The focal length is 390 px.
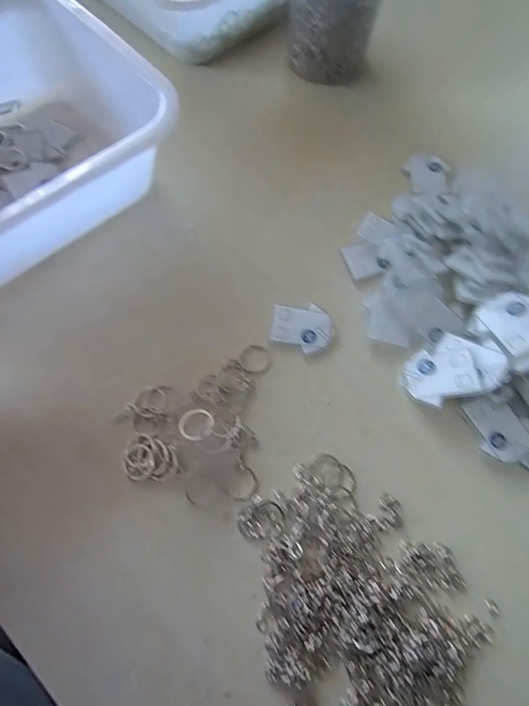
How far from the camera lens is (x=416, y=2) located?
69.7 centimetres

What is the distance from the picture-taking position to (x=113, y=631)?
0.793ft

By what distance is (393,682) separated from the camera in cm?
22.6

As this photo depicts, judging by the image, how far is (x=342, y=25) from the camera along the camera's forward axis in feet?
1.262

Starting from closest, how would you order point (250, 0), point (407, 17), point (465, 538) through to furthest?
point (465, 538)
point (250, 0)
point (407, 17)

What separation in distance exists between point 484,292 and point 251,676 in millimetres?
325

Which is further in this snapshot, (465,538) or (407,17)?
(407,17)

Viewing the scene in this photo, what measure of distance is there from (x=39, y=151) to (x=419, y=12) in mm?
724

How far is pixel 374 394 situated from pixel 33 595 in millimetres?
270

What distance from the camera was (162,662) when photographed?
0.777ft

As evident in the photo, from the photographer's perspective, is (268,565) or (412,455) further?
(412,455)

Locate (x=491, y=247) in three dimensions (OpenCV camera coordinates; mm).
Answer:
(194, -91, 338)

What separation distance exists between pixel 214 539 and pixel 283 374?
13.2 centimetres

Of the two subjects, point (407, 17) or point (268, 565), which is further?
point (407, 17)

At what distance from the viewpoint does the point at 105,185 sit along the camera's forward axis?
0.961 feet

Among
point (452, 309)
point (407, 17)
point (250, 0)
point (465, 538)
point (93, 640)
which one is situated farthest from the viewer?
point (407, 17)

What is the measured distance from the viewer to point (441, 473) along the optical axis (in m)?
0.286

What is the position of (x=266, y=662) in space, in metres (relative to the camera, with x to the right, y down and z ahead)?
(0.001, 0.192, 0.235)

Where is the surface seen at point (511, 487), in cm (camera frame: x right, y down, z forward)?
(17.9, 9.8, 28.3)

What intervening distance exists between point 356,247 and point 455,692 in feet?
1.067

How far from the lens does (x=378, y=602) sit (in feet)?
0.795

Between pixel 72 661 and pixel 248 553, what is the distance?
0.123 metres

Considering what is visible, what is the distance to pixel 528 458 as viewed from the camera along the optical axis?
0.937 ft
